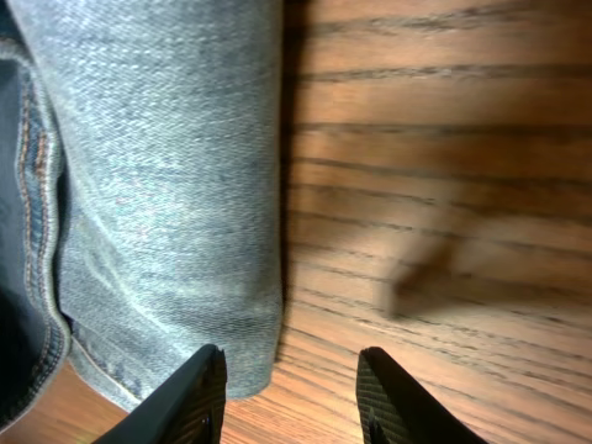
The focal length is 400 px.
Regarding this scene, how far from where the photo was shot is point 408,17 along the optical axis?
7.0cm

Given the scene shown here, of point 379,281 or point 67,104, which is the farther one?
point 379,281

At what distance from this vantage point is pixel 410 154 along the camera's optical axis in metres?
0.082

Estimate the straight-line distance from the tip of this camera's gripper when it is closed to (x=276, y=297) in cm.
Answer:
2.0

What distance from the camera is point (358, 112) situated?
0.082 metres

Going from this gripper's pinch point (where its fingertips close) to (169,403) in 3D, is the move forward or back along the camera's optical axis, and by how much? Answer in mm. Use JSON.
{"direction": "back", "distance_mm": 31}

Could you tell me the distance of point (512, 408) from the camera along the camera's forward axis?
102 millimetres

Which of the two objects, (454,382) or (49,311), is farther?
(49,311)

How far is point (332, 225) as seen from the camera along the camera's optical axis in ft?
0.322

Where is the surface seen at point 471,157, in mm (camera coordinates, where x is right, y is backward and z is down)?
(34, -77, -12)

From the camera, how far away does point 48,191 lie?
0.353ft

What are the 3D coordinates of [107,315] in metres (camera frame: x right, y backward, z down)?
(-0.057, -0.121, 0.028)

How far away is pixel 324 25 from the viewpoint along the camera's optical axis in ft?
0.251

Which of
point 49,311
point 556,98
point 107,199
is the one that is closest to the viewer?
point 556,98

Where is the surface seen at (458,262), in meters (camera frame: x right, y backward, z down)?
(0.036, -0.089, 0.009)

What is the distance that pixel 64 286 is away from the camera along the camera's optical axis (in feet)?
0.418

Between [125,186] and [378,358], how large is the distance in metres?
0.064

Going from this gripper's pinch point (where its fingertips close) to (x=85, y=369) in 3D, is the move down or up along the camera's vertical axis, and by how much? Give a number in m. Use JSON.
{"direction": "down", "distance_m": 0.019}

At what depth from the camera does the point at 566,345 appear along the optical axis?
0.286ft

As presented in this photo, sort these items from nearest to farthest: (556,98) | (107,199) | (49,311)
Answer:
(556,98), (107,199), (49,311)

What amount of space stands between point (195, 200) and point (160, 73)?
0.085 ft

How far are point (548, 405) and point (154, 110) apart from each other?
11.1 cm

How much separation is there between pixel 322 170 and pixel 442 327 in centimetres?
4.9

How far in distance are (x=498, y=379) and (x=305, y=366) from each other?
0.185ft

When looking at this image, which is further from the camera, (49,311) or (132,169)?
(49,311)

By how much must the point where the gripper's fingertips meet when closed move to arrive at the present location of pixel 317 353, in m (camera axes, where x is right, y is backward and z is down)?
(0.008, -0.028, 0.006)

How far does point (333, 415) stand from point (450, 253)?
0.077m
